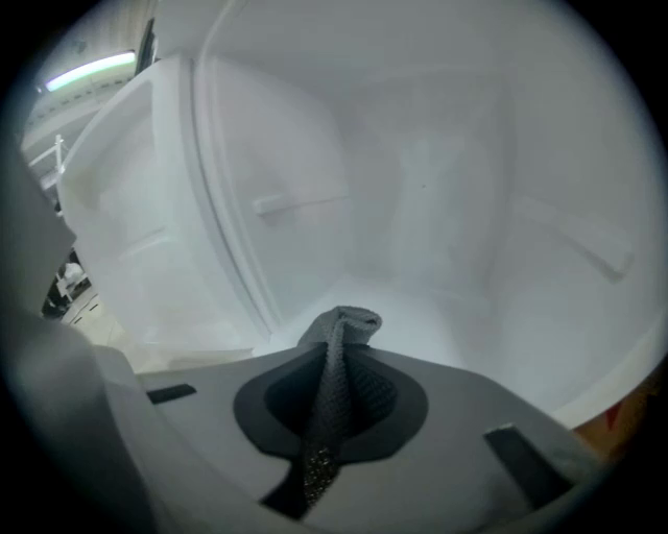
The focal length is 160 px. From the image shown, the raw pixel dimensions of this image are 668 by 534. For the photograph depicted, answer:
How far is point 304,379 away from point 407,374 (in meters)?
0.051

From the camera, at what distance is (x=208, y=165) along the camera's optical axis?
87 mm

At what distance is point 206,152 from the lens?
0.081 metres

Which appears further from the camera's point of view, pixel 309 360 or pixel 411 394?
pixel 309 360

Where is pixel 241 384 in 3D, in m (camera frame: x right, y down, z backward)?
(-0.037, 0.047, -0.048)

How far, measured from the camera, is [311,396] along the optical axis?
78 millimetres

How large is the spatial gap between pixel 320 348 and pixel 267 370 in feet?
0.122

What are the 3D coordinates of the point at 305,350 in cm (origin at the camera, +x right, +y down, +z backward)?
(-1.7, 5.0, -8.4)

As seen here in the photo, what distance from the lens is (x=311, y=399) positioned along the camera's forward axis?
0.255 ft

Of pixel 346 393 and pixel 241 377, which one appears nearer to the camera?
pixel 241 377

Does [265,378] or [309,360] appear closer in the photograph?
[265,378]

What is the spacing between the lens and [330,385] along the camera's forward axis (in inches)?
3.18

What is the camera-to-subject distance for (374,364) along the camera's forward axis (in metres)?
0.070

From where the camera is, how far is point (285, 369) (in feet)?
0.208

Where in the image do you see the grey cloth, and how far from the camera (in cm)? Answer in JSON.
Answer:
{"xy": [331, 401], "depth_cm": 7.6}

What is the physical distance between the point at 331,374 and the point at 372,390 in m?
0.029

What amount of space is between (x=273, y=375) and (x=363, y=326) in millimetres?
69

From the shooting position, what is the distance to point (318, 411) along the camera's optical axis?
0.241 feet
